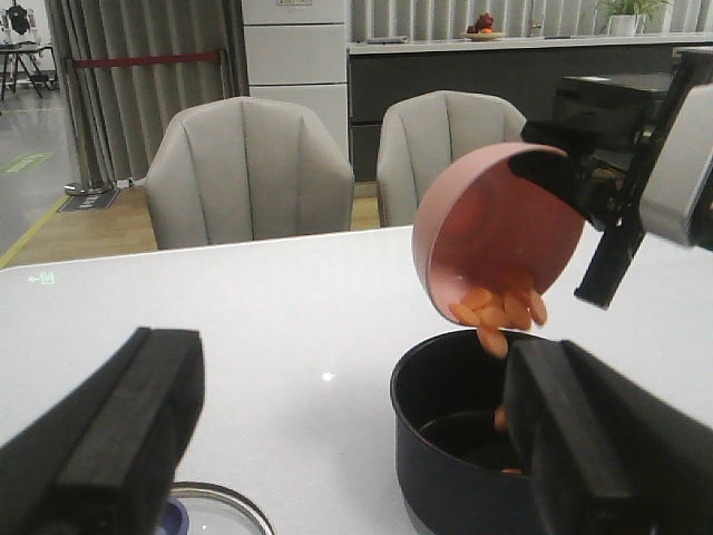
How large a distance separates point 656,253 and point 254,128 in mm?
854

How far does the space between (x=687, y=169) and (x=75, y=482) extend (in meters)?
0.25

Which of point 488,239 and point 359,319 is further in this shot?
point 359,319

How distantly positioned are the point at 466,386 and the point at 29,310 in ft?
1.87

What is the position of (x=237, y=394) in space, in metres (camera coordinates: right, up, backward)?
(-0.119, -0.149, -0.552)

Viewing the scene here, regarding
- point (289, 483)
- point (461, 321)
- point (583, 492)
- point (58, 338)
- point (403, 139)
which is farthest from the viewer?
point (403, 139)

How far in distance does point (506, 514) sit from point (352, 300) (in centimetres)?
40.1

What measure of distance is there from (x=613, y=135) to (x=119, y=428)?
0.31 meters

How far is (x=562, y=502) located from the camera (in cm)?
8.8

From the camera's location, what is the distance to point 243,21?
256.3cm

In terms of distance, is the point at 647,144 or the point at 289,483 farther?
the point at 289,483

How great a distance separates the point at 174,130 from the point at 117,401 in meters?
1.19

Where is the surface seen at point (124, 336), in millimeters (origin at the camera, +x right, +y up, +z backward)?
(-278, -109, -659)

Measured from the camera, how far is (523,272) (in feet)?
1.31

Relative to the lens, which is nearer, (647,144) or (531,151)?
(647,144)

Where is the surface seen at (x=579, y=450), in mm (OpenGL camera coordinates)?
(34, -32, -85)

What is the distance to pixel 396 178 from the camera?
4.096ft

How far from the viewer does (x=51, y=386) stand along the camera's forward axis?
1.867 ft

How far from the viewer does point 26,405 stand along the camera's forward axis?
543 mm

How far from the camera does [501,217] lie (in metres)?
0.39

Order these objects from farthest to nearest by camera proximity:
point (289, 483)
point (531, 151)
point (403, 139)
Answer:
point (403, 139)
point (289, 483)
point (531, 151)

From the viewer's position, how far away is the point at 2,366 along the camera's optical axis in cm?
60.4

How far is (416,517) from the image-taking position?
1.347 ft
